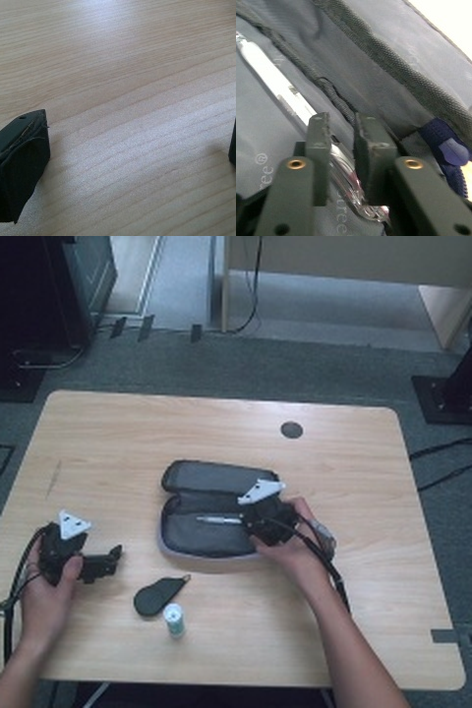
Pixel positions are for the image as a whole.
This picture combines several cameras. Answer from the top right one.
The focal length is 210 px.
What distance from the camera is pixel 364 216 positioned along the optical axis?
0.311 ft

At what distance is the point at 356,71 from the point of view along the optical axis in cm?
11.7

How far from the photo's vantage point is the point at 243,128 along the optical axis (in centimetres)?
10.9

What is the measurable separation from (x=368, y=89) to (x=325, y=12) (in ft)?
0.154

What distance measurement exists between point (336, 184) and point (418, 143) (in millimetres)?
45

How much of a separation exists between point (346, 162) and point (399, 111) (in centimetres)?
3.9

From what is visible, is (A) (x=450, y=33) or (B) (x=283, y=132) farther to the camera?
(A) (x=450, y=33)

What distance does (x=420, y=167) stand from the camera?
0.230 ft

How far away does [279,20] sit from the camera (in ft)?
0.440

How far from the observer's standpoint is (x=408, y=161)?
0.240ft

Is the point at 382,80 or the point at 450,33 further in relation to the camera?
the point at 450,33

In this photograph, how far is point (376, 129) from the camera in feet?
0.277

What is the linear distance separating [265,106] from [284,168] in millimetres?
67

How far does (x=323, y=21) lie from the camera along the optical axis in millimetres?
116

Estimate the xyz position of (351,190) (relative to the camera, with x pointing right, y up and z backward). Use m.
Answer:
(-0.001, -0.033, -0.097)

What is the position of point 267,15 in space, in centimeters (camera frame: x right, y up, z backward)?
(-5.7, 6.9, -13.6)

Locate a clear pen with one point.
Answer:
(278,86)

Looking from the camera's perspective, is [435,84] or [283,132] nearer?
[435,84]
